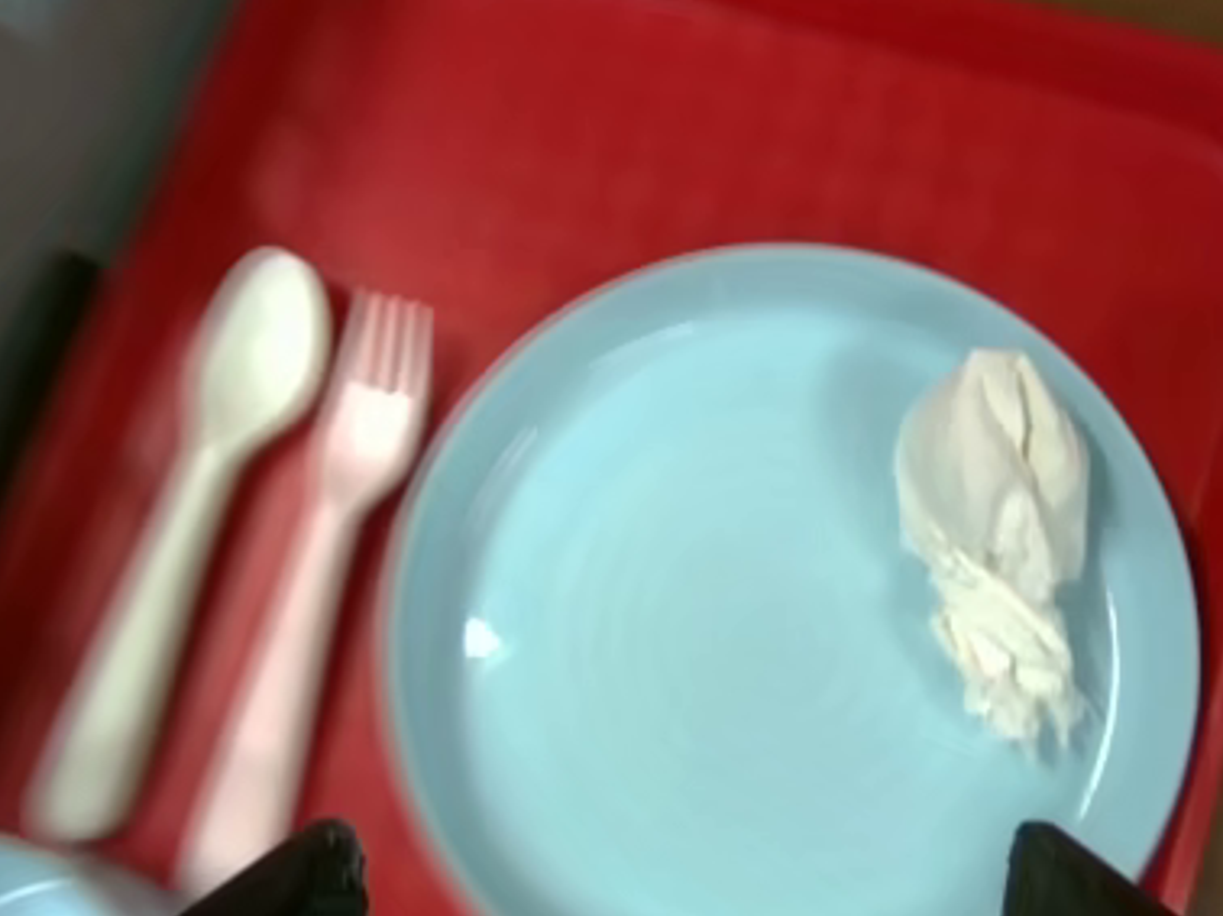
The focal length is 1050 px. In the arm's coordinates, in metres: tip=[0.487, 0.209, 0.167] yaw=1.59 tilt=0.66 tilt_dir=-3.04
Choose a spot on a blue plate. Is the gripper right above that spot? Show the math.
Blue plate: at (716, 794)
Going straight down, the gripper lands at: (729, 781)
Gap right in the picture ≈ -0.004 m
Gap up in the picture ≈ -0.004 m
Picture right, in the arm's axes = (cos(yaw), sin(yaw)) = (cos(1.59), sin(1.59)) = (-0.019, 1.000)
Picture up, in the arm's axes = (-sin(yaw), cos(yaw)) = (-1.000, -0.019)
Move = gap right × picture right + gap up × picture up = -0.004 × (-0.019, 1.000) + (-0.004) × (-1.000, -0.019) = (0.004, -0.004) m
Target = tip + move = (0.487, 0.209) + (0.004, -0.004) = (0.491, 0.205) m
Distance to move = √(0.004² + (-0.004)²) = 0.006 m
Lined up (within 0.02 m)? 0.006 < 0.02, so yes
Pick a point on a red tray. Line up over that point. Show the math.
Red tray: at (538, 98)
Going straight down, the gripper lands at: (729, 781)
Gap right in the picture ≈ -0.053 m
Gap up in the picture ≈ 0.187 m
Picture right, in the arm's axes = (cos(yaw), sin(yaw)) = (cos(1.59), sin(1.59)) = (-0.019, 1.000)
Picture up, in the arm's axes = (-sin(yaw), cos(yaw)) = (-1.000, -0.019)
Move = gap right × picture right + gap up × picture up = -0.053 × (-0.019, 1.000) + 0.187 × (-1.000, -0.019) = (-0.186, -0.057) m
Target = tip + move = (0.487, 0.209) + (-0.186, -0.057) = (0.301, 0.152) m
Distance to move = √((-0.186)² + (-0.057)²) = 0.195 m
Lined up before moving (within 0.02 m)? 0.195 ≥ 0.02, so no
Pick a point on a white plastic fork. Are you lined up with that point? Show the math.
White plastic fork: at (363, 441)
Going straight down, the gripper lands at: (729, 781)
Gap right in the picture ≈ -0.096 m
Gap up in the picture ≈ 0.086 m
Picture right, in the arm's axes = (cos(yaw), sin(yaw)) = (cos(1.59), sin(1.59)) = (-0.019, 1.000)
Picture up, in the arm's axes = (-sin(yaw), cos(yaw)) = (-1.000, -0.019)
Move = gap right × picture right + gap up × picture up = -0.096 × (-0.019, 1.000) + 0.086 × (-1.000, -0.019) = (-0.084, -0.098) m
Target = tip + move = (0.487, 0.209) + (-0.084, -0.098) = (0.403, 0.111) m
Distance to move = √((-0.084)² + (-0.098)²) = 0.129 m
Lined up (within 0.02 m)? 0.129 ≥ 0.02, so no
